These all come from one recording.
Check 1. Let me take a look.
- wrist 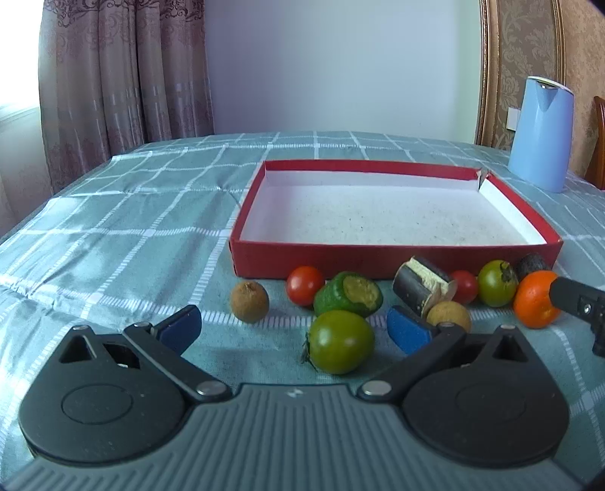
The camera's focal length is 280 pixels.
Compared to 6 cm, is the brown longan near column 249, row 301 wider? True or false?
false
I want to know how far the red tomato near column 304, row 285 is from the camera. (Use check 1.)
around 18.1 cm
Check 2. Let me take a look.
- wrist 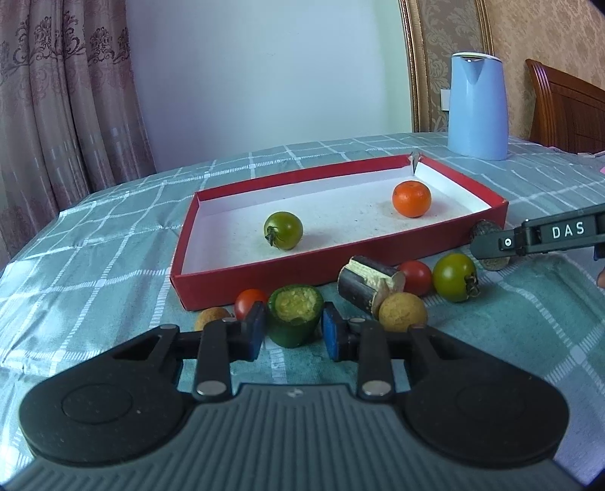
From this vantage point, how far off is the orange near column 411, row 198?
around 27.3 cm
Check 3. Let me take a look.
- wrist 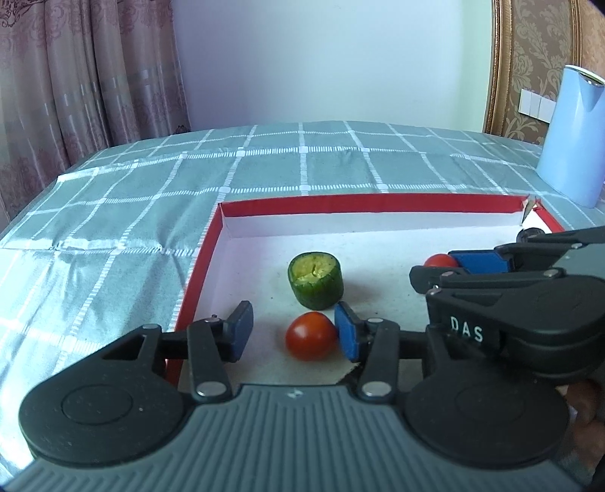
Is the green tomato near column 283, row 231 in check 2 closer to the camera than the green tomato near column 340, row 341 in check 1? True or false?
false
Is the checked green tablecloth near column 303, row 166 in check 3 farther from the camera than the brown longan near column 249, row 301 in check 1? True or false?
true
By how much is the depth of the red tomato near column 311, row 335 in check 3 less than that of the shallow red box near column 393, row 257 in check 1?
5.4 cm
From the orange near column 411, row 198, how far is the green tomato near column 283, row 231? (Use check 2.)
around 13.8 cm
